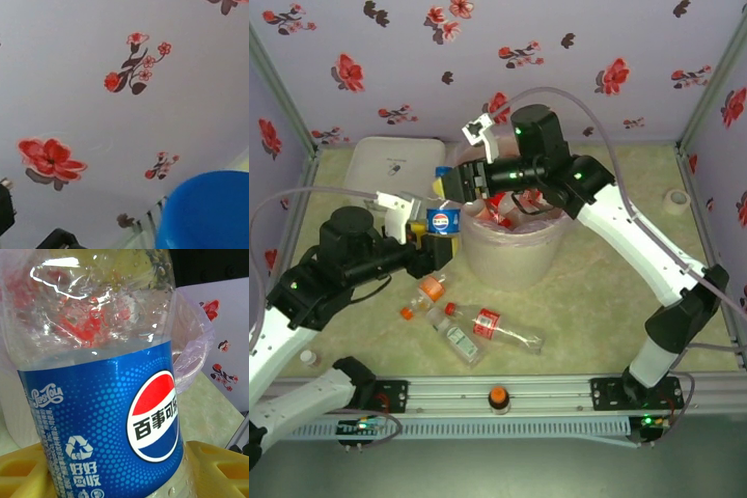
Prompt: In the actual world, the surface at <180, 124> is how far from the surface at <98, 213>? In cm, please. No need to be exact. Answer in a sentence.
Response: The surface at <98, 213> lies at a distance from the surface at <180, 124> of about 23 centimeters.

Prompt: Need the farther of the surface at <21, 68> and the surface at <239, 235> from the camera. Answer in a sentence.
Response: Between the surface at <21, 68> and the surface at <239, 235>, the object deeper in the scene is the surface at <21, 68>.

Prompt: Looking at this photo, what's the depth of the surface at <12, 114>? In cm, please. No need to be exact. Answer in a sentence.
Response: The surface at <12, 114> appears at a camera distance of 66 centimeters.

